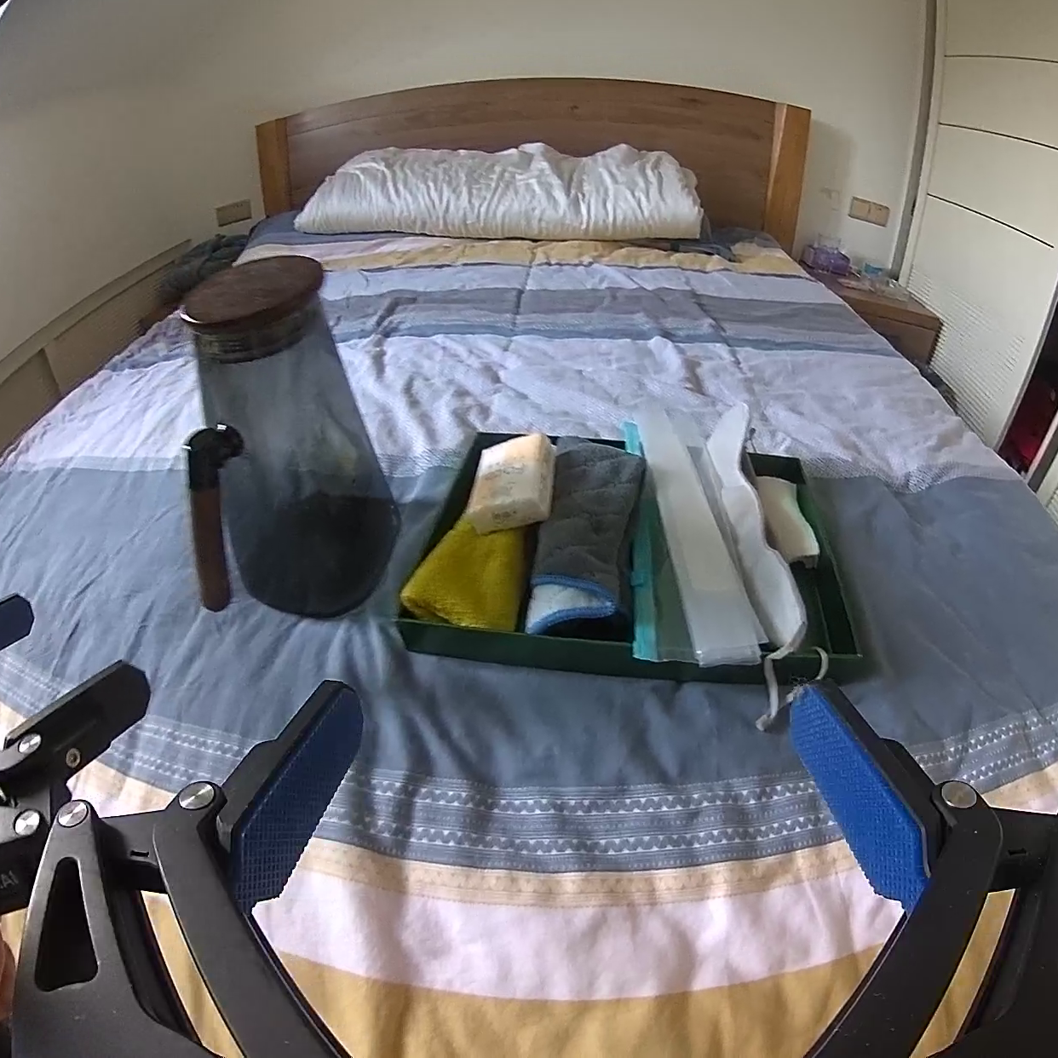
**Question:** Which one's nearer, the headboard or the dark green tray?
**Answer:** the dark green tray

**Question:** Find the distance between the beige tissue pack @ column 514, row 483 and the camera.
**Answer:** 35.5 cm

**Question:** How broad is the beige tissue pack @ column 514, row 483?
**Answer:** 6.0 cm

